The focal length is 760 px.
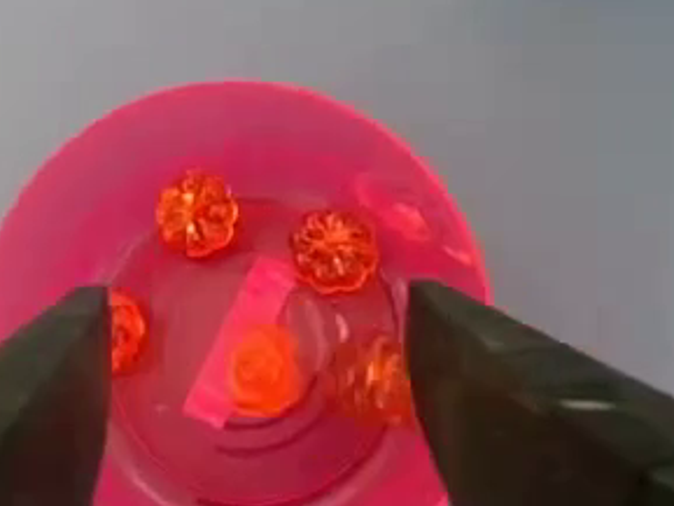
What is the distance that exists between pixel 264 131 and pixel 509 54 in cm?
7.9

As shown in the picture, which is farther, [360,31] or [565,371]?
[360,31]

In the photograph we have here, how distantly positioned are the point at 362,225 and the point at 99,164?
0.07 metres

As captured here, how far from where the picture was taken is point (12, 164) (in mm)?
238

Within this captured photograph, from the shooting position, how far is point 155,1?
248mm

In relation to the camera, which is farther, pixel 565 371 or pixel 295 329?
pixel 295 329

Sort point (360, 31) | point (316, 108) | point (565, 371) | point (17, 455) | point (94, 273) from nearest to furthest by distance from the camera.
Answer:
1. point (17, 455)
2. point (565, 371)
3. point (316, 108)
4. point (94, 273)
5. point (360, 31)

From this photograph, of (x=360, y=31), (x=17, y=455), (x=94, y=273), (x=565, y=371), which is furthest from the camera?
(x=360, y=31)

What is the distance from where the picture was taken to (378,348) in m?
0.21

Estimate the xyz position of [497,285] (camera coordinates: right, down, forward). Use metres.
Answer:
(0.042, 0.008, 0.217)

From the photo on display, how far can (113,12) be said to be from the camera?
249 millimetres

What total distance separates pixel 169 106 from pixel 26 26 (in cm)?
9.7

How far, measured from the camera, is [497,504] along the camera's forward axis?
8.3 centimetres

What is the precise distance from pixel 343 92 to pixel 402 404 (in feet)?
0.31

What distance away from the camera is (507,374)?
3.32 inches

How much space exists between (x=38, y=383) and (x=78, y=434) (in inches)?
0.47

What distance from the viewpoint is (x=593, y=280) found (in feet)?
0.71

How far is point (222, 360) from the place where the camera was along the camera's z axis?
212 mm

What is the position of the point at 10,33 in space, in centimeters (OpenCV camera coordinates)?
(-11.7, -7.9, 25.3)

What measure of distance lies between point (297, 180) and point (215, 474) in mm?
84

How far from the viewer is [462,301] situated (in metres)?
0.11

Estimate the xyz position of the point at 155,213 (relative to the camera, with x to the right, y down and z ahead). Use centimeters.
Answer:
(-5.4, -1.2, 22.0)

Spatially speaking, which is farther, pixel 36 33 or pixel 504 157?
pixel 36 33
